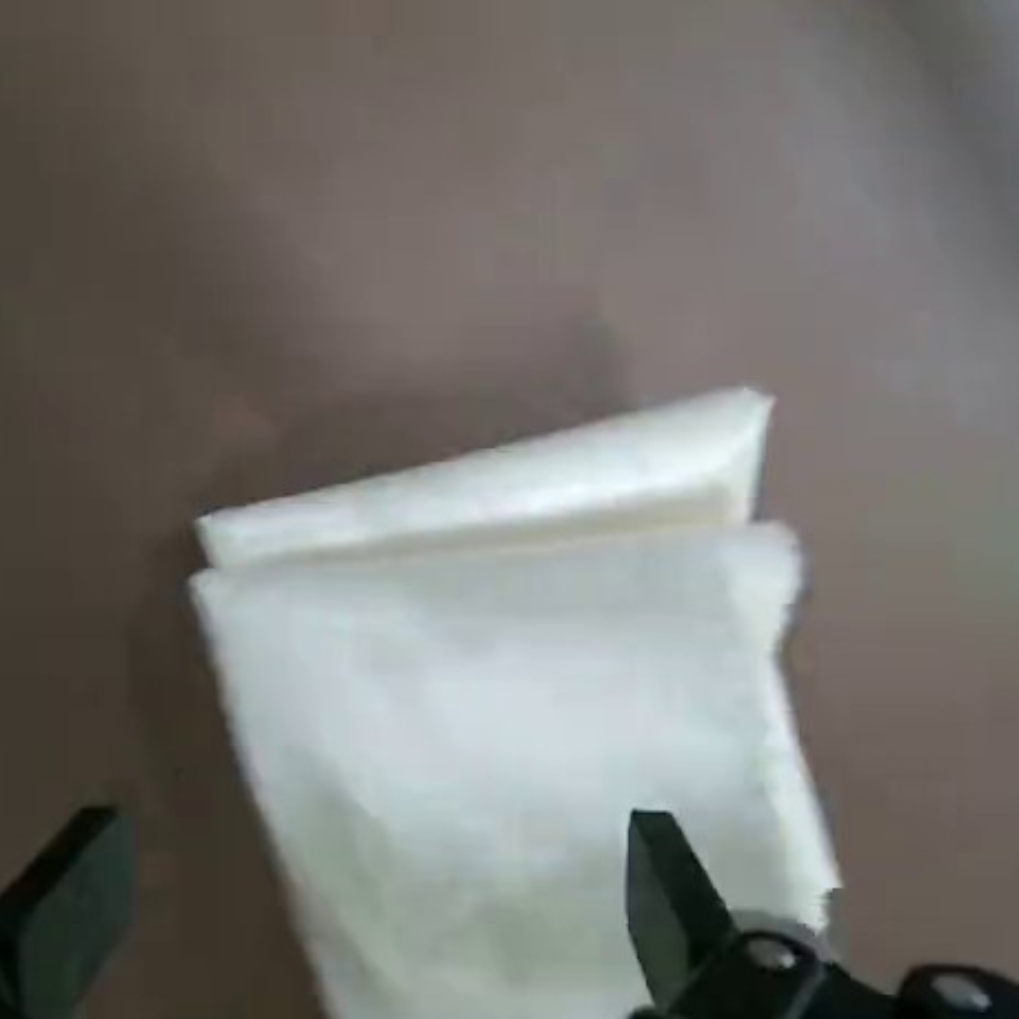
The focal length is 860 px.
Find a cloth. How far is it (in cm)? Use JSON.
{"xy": [491, 653], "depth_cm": 23.7}
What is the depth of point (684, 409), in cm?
25.7
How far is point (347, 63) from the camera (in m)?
0.279
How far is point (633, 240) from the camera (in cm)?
34.1
